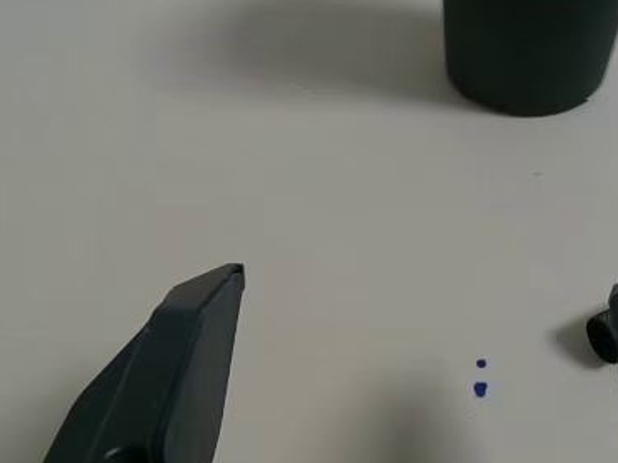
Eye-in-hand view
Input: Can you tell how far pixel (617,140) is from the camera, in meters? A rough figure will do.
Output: 0.23 m
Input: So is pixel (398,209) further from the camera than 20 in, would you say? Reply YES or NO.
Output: NO
